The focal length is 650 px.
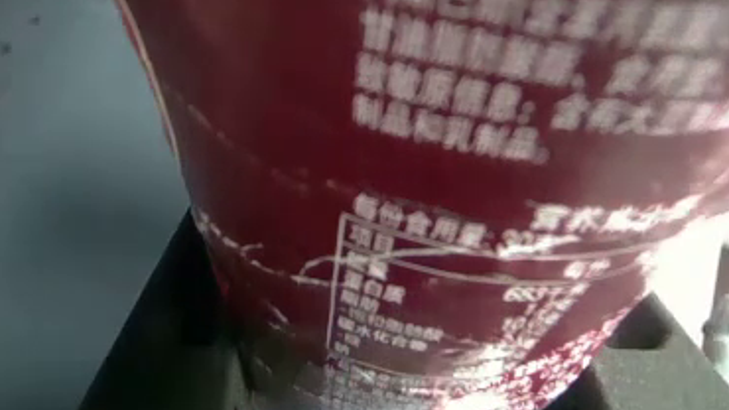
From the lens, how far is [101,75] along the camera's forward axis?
1.111 ft

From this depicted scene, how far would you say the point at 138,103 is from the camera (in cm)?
33.3

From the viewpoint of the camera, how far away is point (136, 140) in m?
0.321

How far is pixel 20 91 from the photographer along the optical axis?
1.050 feet
